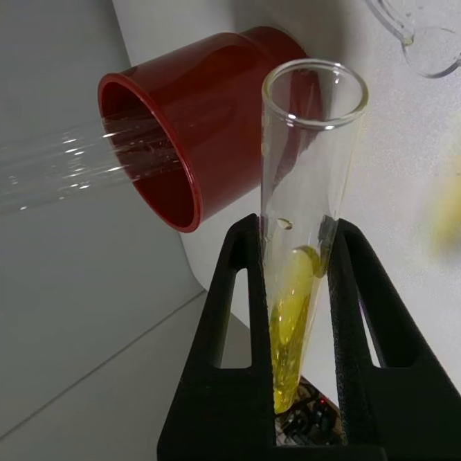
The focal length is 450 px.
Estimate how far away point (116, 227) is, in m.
0.474
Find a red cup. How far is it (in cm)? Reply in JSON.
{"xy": [195, 87], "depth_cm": 19.3}
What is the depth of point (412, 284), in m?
0.263
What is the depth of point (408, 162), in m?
0.216
